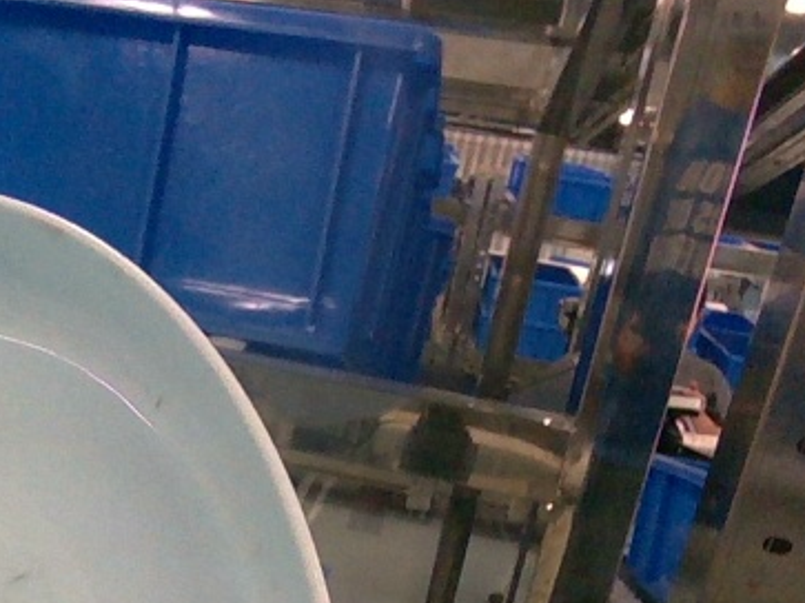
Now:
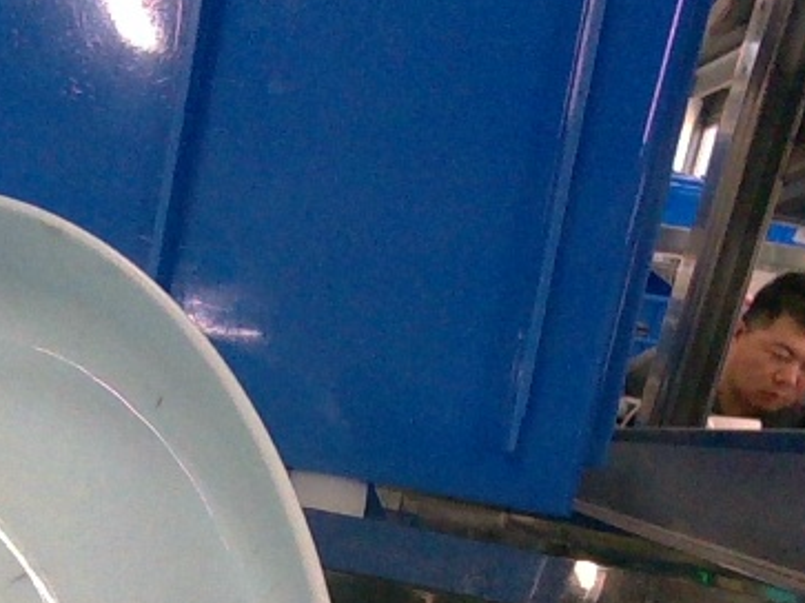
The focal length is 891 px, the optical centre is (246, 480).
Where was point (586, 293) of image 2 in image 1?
[351, 251]
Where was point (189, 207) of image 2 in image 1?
[161, 209]
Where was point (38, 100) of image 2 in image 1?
[89, 156]
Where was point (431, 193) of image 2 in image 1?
[276, 203]
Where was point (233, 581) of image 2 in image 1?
moved
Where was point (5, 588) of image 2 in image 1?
moved
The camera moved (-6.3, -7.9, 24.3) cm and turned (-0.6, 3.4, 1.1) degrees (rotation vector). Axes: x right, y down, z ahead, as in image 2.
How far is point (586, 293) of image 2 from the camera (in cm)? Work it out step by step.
Same point in image 1: (351, 251)
Lens distortion: small
With the camera's turn undone = (351, 251) rotated by (0.6, -3.4, -1.1) degrees = (293, 241)
Disparity in x = 293 - 586 = -293 px
Pixels from centre = 293 - 246 = 47 px
Depth = (focal length * move right - pixels from centre * move ahead) / disparity = (891 * (-6.3) - 47 * 24.3) / (-293) = (-5613.3 - 1142.1) / (-293) = -6755.4 / (-293) = 23.1 cm
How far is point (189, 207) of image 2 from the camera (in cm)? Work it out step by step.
Same point in image 1: (161, 209)
Lens distortion: small
With the camera's turn undone = (161, 209) rotated by (0.6, -3.4, -1.1) degrees = (102, 199)
Disparity in x = 102 - 189 = -87 px
Pixels from centre = 102 - 246 = -144 px
Depth = (focal length * move right - pixels from centre * move ahead) / disparity = (891 * (-6.3) - (-144) * 24.3) / (-87) = (-5613.3 - (-3499.2)) / (-87) = -2114.1 / (-87) = 24.3 cm
